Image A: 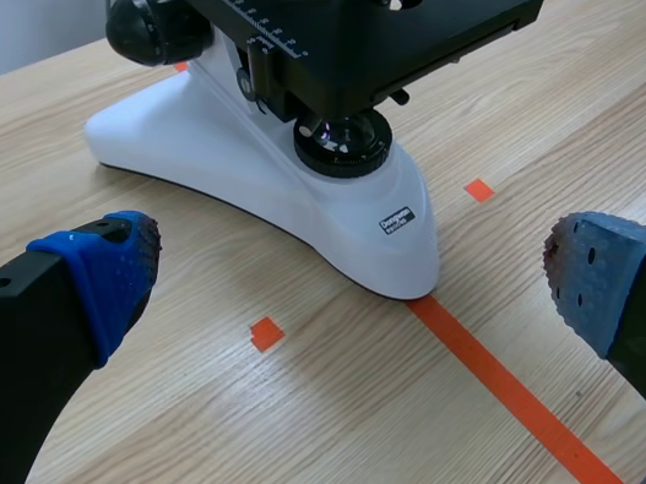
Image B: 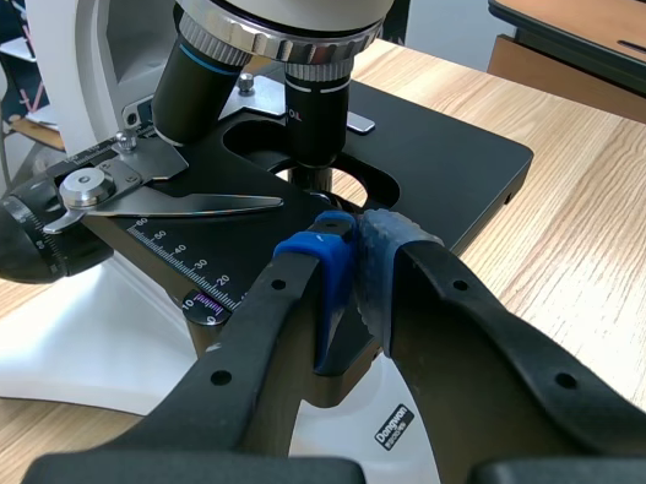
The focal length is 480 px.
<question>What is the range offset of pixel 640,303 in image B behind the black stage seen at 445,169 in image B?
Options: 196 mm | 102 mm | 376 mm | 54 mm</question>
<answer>196 mm</answer>
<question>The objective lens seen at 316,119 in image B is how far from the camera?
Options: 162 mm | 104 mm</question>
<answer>162 mm</answer>
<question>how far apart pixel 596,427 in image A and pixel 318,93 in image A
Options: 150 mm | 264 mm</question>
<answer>264 mm</answer>
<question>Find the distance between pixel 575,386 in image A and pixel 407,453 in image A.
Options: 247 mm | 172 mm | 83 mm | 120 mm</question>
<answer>120 mm</answer>
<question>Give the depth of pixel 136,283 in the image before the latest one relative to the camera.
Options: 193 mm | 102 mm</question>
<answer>102 mm</answer>
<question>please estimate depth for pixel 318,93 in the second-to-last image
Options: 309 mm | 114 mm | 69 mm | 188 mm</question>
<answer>188 mm</answer>
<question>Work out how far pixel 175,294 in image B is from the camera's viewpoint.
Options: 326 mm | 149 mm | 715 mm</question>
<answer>149 mm</answer>
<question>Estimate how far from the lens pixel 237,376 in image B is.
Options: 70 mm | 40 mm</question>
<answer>70 mm</answer>
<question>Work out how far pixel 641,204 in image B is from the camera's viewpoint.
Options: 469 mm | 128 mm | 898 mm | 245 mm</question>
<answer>469 mm</answer>
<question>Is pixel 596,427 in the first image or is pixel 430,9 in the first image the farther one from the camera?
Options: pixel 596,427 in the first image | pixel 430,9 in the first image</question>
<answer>pixel 596,427 in the first image</answer>
